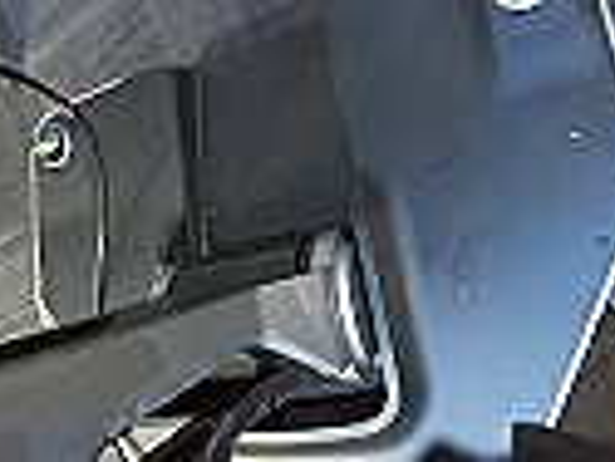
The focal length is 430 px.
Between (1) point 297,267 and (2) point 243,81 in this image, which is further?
(2) point 243,81

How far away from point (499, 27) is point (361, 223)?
0.678 feet

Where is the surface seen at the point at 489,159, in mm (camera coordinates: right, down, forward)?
(156, -61, 369)

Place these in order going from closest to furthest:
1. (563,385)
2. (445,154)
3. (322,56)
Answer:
(563,385)
(445,154)
(322,56)

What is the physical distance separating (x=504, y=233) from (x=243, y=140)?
0.29m

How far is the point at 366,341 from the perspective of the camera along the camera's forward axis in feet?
1.12

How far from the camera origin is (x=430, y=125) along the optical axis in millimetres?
390

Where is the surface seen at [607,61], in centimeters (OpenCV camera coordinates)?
(23.8, -13.5, 34.2)

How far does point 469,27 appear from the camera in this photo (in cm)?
38.1

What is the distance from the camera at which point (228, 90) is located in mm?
507

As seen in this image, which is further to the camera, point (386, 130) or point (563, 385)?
point (386, 130)

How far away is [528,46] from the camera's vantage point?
14.29 inches

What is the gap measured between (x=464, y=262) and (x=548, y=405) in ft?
0.40

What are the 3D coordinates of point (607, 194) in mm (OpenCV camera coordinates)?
(234, -29, 336)

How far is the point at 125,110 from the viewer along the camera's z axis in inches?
20.49

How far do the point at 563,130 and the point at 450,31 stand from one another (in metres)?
0.13

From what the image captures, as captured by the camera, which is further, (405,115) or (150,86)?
(150,86)

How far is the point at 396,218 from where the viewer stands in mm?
386

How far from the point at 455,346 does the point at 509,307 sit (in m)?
0.05

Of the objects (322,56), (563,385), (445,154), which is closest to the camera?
(563,385)

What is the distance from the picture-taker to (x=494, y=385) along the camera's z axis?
1.096 ft

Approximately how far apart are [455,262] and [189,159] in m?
0.31

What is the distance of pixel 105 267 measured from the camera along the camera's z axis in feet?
1.66
